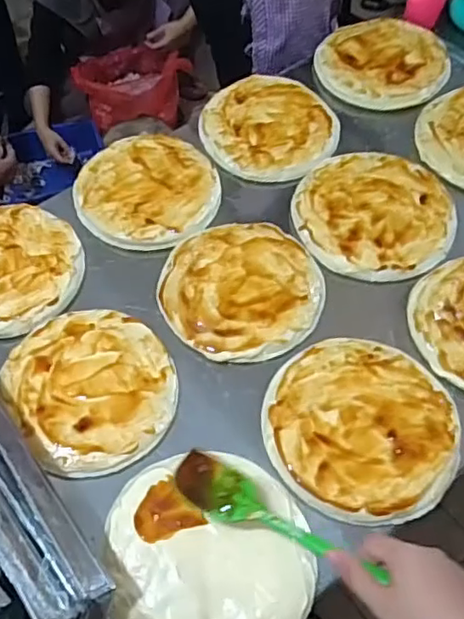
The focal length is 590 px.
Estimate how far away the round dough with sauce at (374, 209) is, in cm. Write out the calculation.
Edge pixels: (291, 216), (458, 217)
Actual size ≈ 22.2 cm
Size in the image = √((458 − 291)² + (217 − 216)²) = 167 px
Depth = focal length × actual size ÷ size in the image = 590 × 22.2 ÷ 167 = 78.4 cm
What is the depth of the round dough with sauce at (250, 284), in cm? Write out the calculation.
Edge pixels: (155, 292), (326, 292)
Actual size ≈ 21.0 cm
Size in the image = 326 − 155 = 171 px
Depth = focal length × actual size ÷ size in the image = 590 × 21.0 ÷ 171 = 72.5 cm
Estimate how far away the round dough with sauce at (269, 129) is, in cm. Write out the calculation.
Edge pixels: (197, 129), (340, 129)
Actual size ≈ 21.2 cm
Size in the image = 340 − 197 = 143 px
Depth = focal length × actual size ÷ size in the image = 590 × 21.2 ÷ 143 = 87.5 cm
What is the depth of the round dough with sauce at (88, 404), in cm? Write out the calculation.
Edge pixels: (1, 391), (178, 391)
Actual size ≈ 20.0 cm
Size in the image = 178 − 1 = 177 px
Depth = focal length × actual size ÷ size in the image = 590 × 20.0 ÷ 177 = 66.7 cm
